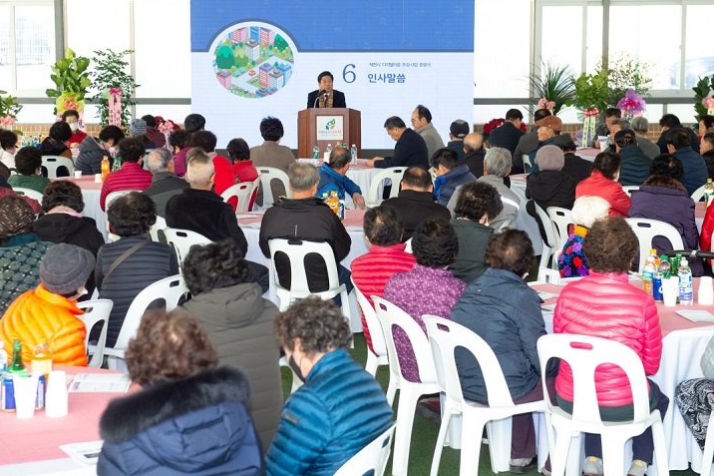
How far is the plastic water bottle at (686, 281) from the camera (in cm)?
465.6
